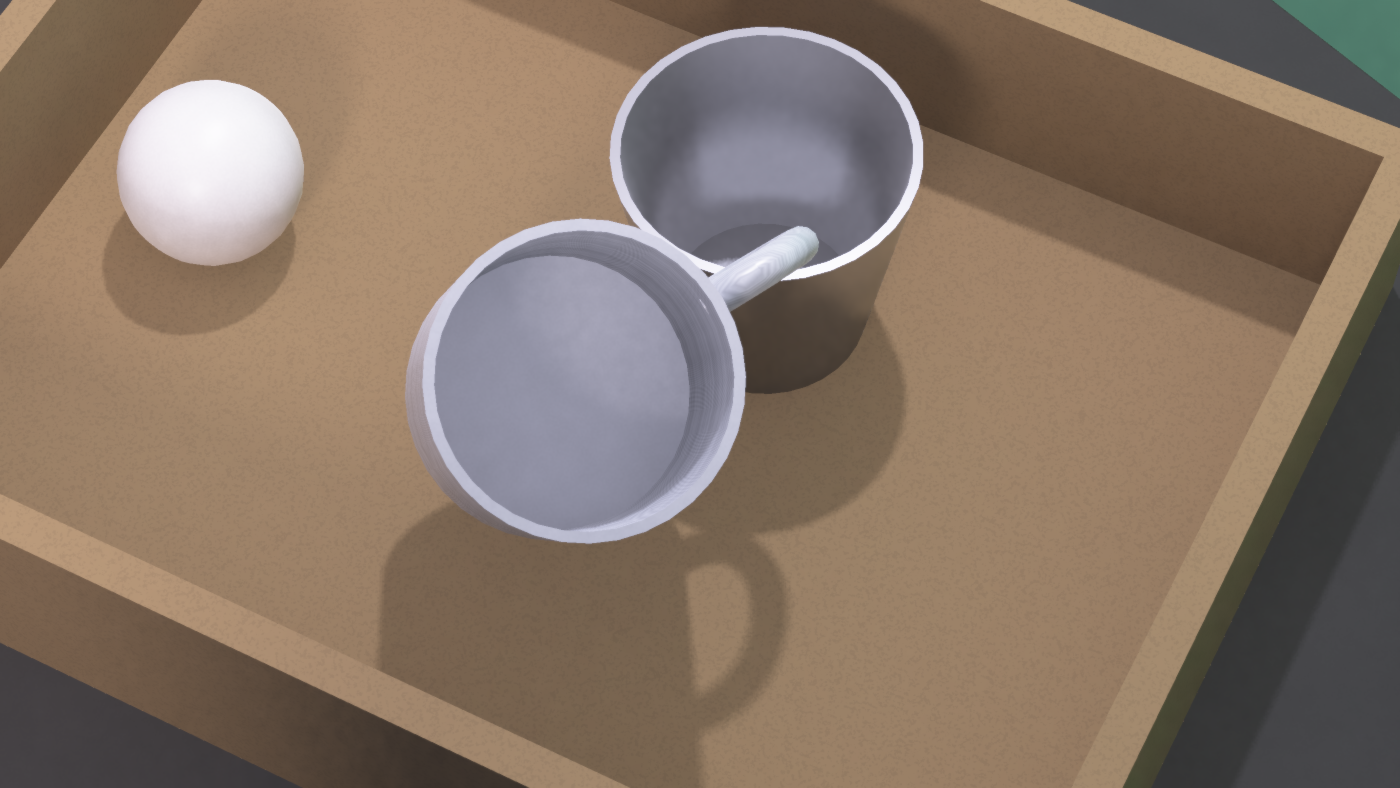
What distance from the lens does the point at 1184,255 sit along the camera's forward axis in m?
1.026

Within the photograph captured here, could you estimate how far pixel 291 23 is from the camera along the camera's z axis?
107.7cm

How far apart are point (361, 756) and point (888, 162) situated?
23.6cm

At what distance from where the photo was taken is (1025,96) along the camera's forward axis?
1015 millimetres

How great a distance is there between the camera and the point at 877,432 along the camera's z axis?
99.2cm

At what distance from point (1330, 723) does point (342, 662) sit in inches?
11.22

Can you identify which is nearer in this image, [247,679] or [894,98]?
[247,679]

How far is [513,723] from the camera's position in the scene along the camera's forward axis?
94.2 cm

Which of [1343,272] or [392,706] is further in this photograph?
[1343,272]

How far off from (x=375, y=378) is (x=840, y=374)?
14.2cm

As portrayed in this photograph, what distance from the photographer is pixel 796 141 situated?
1.000 m

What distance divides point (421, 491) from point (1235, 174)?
10.35 inches

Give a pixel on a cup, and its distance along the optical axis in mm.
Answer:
(769, 170), 1011 mm

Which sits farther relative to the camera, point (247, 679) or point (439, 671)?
point (439, 671)

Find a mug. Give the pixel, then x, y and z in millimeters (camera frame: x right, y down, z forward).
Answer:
[585,378], at (-32, -4, 932)

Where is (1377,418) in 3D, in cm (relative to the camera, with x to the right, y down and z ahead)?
(20.5, 0.7, 99.7)

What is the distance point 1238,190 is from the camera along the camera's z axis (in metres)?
1.001

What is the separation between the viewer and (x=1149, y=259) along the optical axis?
1.025 metres

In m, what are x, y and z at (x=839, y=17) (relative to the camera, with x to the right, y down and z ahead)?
(0.044, -0.117, 1.028)
